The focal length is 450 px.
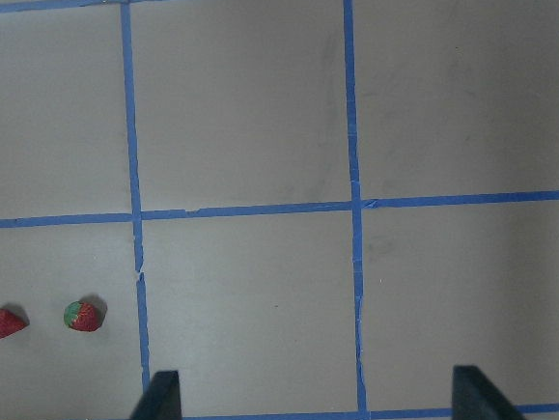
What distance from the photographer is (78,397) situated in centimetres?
50.3

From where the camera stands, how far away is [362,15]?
482 millimetres

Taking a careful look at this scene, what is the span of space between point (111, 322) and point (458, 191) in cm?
40.9

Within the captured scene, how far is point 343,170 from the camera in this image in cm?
48.8

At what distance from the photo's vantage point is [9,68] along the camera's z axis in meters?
0.493

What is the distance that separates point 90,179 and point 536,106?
490 millimetres

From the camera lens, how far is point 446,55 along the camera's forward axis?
0.481m

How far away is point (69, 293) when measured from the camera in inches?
19.68

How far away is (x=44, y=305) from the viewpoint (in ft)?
1.644

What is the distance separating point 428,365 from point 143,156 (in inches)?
15.33

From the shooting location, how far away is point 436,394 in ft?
1.619

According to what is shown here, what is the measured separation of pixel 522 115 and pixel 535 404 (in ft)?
1.044

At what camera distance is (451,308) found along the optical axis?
49.0 centimetres

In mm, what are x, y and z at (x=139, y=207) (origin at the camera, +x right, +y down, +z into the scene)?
(-155, -3, 495)

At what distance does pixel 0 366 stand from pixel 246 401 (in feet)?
0.930

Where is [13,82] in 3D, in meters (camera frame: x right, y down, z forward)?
(-0.292, -0.140, 0.493)

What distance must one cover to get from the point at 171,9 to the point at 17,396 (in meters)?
0.467

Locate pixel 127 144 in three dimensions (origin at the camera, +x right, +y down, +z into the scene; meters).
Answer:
(-0.166, -0.072, 0.493)
